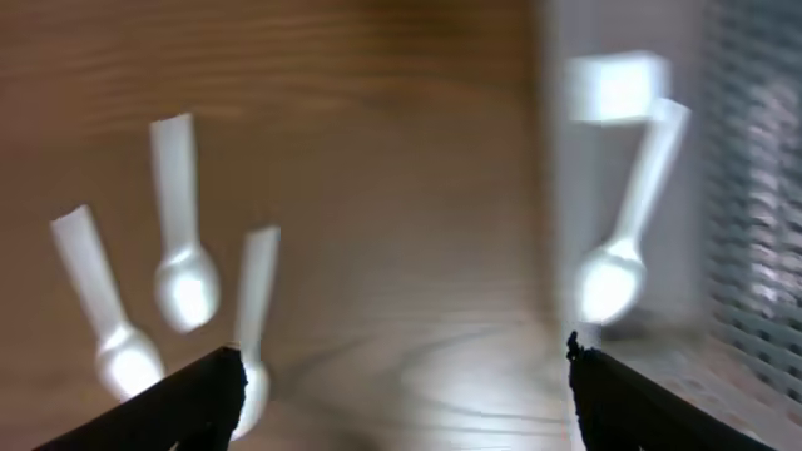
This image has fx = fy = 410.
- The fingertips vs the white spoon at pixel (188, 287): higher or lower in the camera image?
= lower
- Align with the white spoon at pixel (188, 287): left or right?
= left
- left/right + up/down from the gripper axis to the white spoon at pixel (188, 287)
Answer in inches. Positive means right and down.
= -6.8, 4.6
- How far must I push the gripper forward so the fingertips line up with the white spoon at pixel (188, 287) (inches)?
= 7.9
